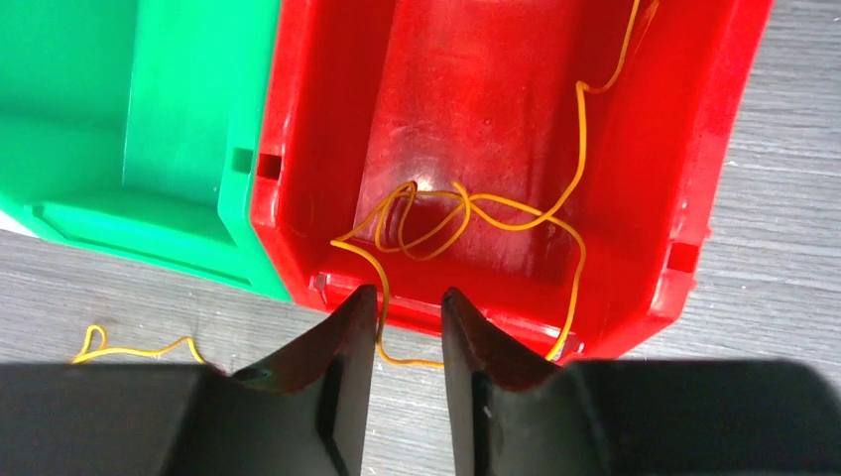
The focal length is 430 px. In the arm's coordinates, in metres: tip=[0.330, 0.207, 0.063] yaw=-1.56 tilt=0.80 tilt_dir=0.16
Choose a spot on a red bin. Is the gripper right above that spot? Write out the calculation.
Red bin: at (421, 89)
Where the gripper would land: (408, 292)
Gap right in the picture: about -0.001 m
Gap up in the picture: about 0.081 m
Picture right, in the arm's axes = (cos(yaw), sin(yaw)) = (cos(-1.56), sin(-1.56)) = (0.011, -1.000)
Picture up, in the arm's axes = (-sin(yaw), cos(yaw)) = (1.000, 0.011)
Move = gap right * picture right + gap up * picture up = -0.001 * (0.011, -1.000) + 0.081 * (1.000, 0.011) = (0.081, 0.002) m
Goal = tip + move = (0.330, 0.207) + (0.081, 0.002) = (0.411, 0.209) m
Length of the move = sqrt(0.081^2 + 0.002^2) = 0.081 m
Lined up (within 0.02 m)? 0.081 >= 0.02, so no
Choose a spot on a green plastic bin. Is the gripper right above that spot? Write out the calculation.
Green plastic bin: at (135, 74)
Where the gripper would land: (408, 292)
Gap right in the picture: about -0.139 m
Gap up in the picture: about 0.095 m
Picture right, in the arm's axes = (cos(yaw), sin(yaw)) = (cos(-1.56), sin(-1.56)) = (0.011, -1.000)
Picture up, in the arm's axes = (-sin(yaw), cos(yaw)) = (1.000, 0.011)
Move = gap right * picture right + gap up * picture up = -0.139 * (0.011, -1.000) + 0.095 * (1.000, 0.011) = (0.093, 0.140) m
Goal = tip + move = (0.330, 0.207) + (0.093, 0.140) = (0.423, 0.347) m
Length of the move = sqrt(0.093^2 + 0.140^2) = 0.168 m
Lined up (within 0.02 m)? 0.168 >= 0.02, so no
